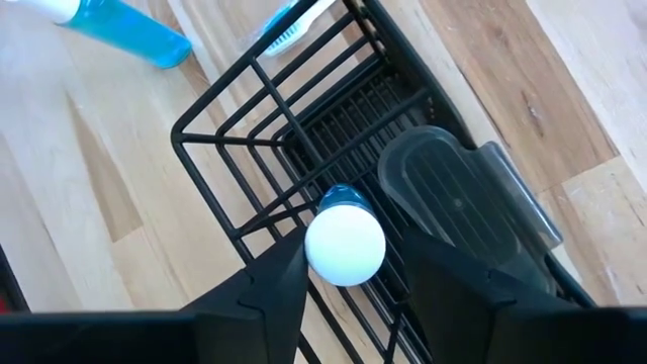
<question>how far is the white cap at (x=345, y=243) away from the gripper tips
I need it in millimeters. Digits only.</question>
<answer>22</answer>
